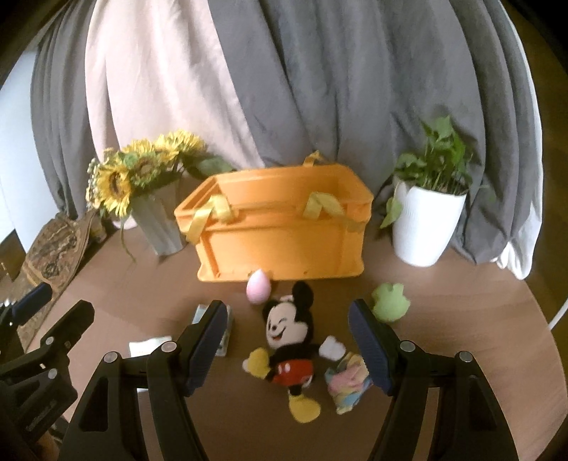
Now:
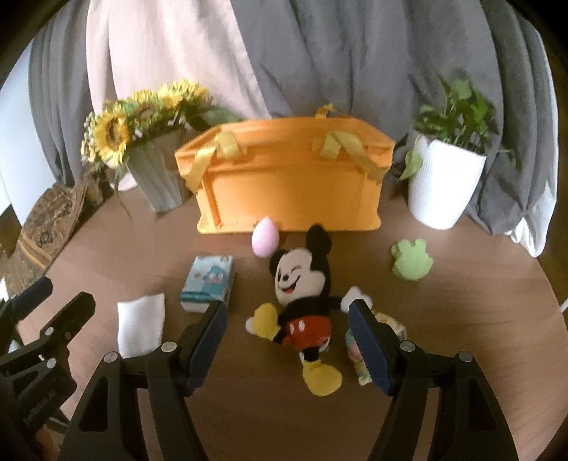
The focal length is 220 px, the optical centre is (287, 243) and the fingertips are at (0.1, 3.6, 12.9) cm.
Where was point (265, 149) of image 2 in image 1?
[254, 211]
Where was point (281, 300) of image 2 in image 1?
[271, 346]
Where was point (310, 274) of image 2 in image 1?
[294, 325]
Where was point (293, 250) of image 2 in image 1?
[281, 304]
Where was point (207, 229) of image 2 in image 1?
[207, 277]
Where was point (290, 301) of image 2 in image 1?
[278, 347]
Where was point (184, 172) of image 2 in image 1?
[184, 229]
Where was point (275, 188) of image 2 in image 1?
[265, 243]
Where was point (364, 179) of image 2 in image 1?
[344, 233]
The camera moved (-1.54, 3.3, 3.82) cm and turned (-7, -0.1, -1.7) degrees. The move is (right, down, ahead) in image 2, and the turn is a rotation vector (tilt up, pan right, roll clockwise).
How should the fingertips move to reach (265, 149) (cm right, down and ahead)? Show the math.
Match in image 1: (254, 211)
Lens distortion: too large to triangulate
Estimated depth ~ 24.4 cm
Right of the camera ~ -2.6 cm
Down from the camera ~ -11.2 cm
Offset = (right, down, depth) - fingertips = (-2.6, -11.2, 24.4) - (0.1, 3.6, 12.9) = (-2.7, -14.8, 11.5) cm
Between the fingers? no
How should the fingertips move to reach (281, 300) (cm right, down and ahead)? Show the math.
Match in image 1: (271, 346)
Lens distortion: too large to triangulate
Estimated depth ~ 21.3 cm
Right of the camera ~ -0.5 cm
Down from the camera ~ 5.7 cm
Offset = (right, down, depth) - fingertips = (-0.5, 5.7, 21.3) - (0.1, 3.6, 12.9) = (-0.6, 2.1, 8.4) cm
Between the fingers? no
